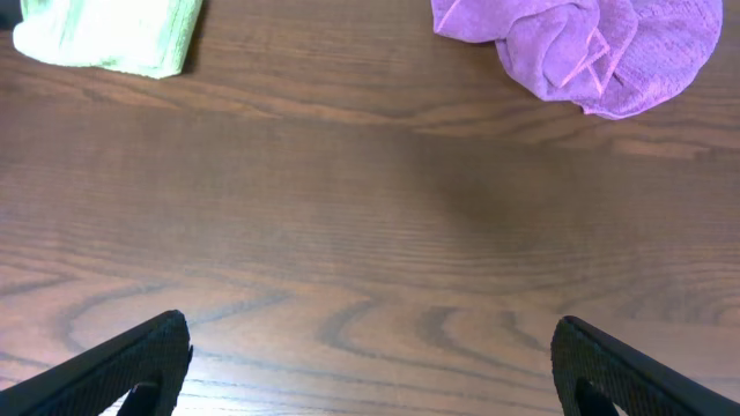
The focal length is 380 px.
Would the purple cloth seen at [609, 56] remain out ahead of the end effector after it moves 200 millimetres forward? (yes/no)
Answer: yes
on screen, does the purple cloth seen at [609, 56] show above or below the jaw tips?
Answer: above
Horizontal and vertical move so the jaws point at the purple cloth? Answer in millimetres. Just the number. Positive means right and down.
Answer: 260, -53
